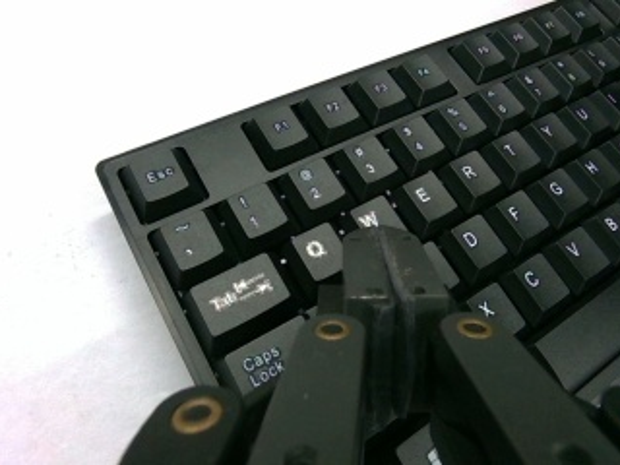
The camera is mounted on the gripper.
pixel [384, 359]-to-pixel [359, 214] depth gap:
4 cm
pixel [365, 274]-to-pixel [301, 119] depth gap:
5 cm
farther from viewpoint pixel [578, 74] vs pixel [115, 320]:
pixel [578, 74]
